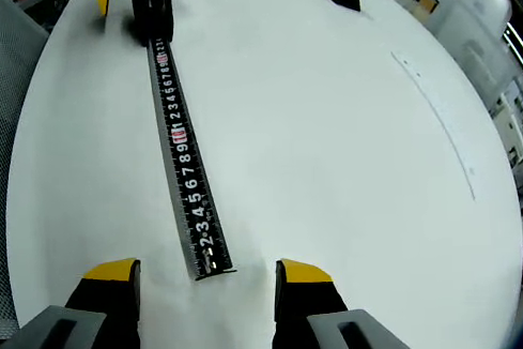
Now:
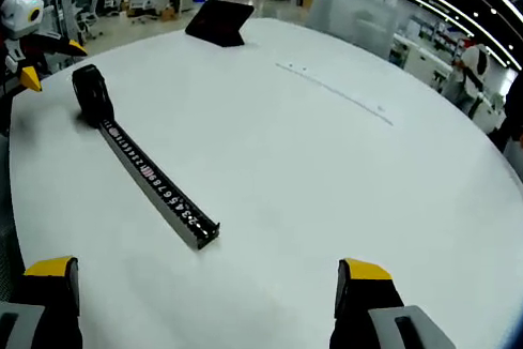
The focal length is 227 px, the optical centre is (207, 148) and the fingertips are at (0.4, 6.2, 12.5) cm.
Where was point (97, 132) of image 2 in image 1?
[144, 52]
